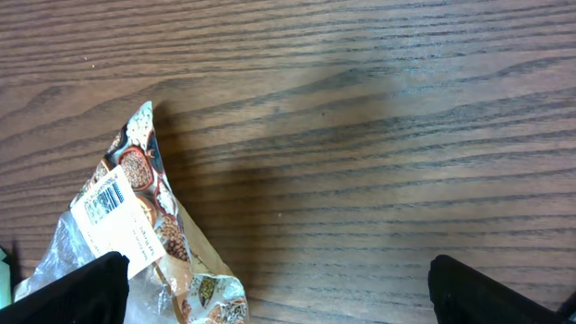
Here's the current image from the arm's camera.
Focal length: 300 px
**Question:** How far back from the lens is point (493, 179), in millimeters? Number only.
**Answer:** 134

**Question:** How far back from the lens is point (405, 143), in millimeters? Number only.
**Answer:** 140

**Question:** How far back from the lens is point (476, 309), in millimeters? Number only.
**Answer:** 75

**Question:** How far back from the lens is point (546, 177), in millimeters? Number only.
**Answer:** 129

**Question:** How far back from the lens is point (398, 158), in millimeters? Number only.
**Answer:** 142

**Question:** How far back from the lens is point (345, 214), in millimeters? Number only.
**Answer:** 152

